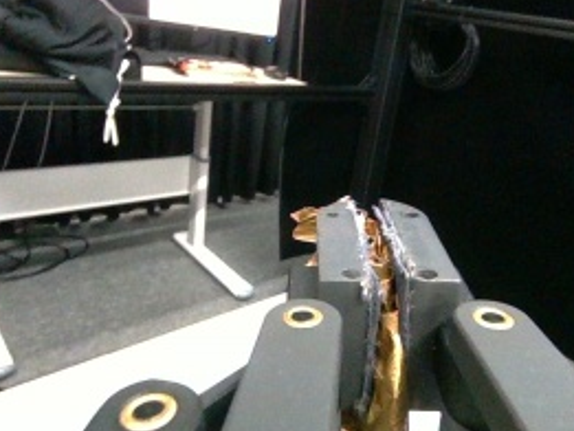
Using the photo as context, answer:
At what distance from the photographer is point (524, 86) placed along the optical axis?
3.860 feet

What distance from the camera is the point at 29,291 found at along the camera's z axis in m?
1.578

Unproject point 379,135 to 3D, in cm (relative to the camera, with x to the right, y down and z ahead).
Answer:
(28.8, -24.8, 145.9)

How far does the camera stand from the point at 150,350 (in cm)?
43.4

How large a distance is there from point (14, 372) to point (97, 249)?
0.649 metres

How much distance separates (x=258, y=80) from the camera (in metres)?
1.289

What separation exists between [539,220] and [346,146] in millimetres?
605

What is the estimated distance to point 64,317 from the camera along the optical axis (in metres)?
1.489

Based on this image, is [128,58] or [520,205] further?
[520,205]

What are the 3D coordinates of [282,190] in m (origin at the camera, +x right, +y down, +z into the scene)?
(-0.010, -0.080, 1.524)

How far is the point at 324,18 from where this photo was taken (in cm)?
132.3

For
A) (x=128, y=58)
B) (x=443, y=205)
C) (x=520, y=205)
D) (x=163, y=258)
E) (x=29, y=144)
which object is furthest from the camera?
(x=163, y=258)

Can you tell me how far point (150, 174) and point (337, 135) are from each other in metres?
0.693

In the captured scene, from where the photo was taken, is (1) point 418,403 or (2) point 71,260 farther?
(2) point 71,260

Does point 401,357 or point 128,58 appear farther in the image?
point 128,58

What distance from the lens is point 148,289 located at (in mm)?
1665

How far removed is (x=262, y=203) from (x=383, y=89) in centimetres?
114.3

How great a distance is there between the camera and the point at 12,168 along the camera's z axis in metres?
1.618

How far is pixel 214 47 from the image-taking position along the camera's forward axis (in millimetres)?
1764

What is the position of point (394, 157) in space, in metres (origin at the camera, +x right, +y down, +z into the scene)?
(0.355, -0.191, 1.541)

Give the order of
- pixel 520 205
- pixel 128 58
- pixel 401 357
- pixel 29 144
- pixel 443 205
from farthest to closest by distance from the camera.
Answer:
pixel 29 144
pixel 443 205
pixel 520 205
pixel 128 58
pixel 401 357

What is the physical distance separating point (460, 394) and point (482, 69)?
4.468 feet

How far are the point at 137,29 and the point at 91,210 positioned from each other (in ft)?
2.557
